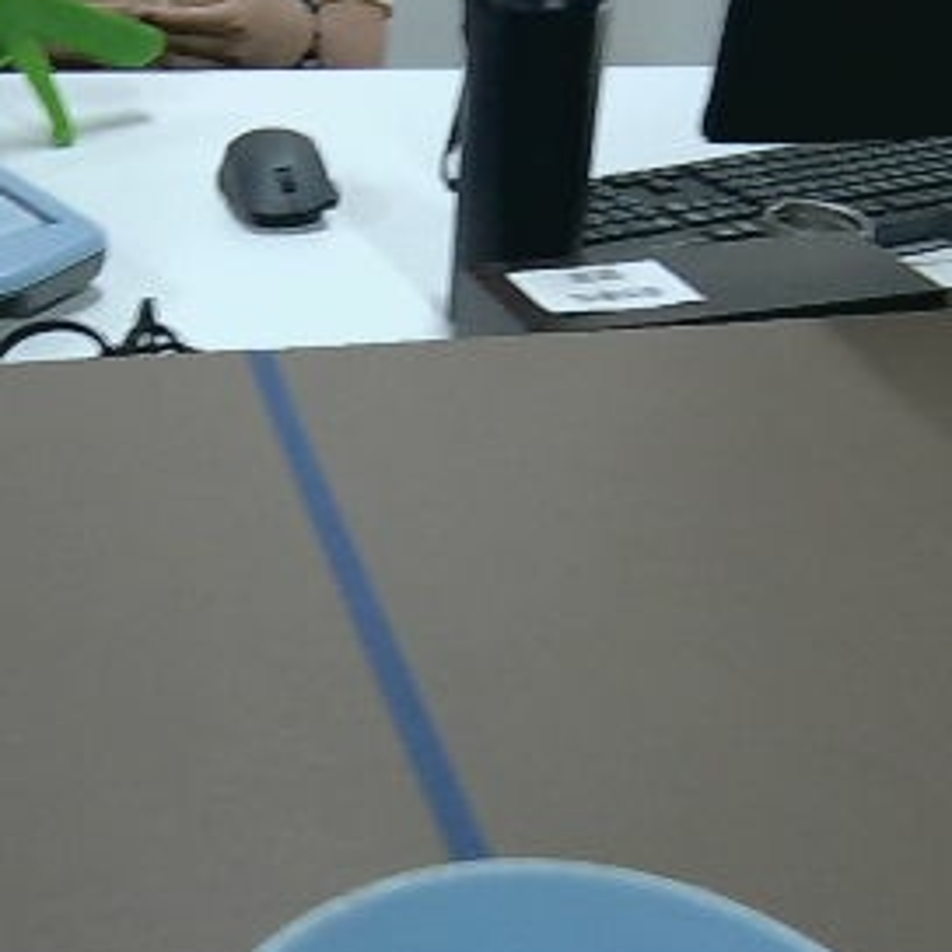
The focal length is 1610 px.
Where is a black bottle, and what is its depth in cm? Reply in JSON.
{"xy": [537, 5], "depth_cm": 75.3}
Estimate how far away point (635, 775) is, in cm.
40.9
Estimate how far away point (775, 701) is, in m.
0.440
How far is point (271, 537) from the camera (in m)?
0.493
